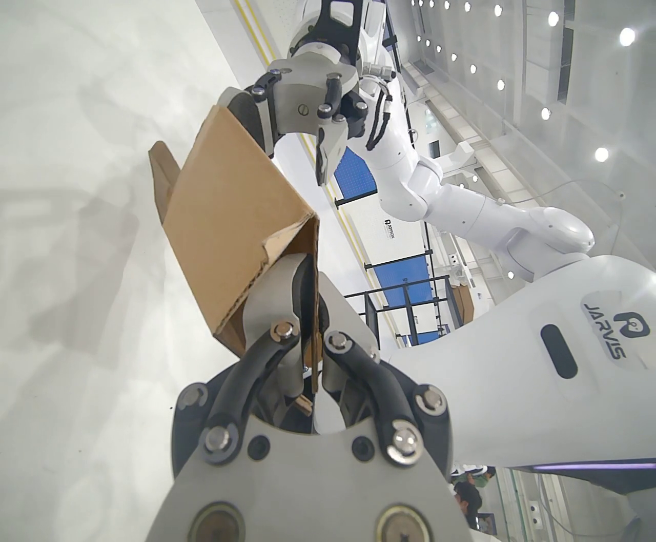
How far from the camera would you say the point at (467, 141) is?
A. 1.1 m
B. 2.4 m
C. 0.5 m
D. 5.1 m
D
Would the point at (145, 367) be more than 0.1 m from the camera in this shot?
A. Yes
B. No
A
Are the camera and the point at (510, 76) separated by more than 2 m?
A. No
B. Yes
B
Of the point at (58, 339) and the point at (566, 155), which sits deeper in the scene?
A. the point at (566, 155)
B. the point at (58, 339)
A
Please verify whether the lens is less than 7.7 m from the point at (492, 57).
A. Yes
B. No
A
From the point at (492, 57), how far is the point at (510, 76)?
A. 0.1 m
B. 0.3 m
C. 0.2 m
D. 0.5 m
D
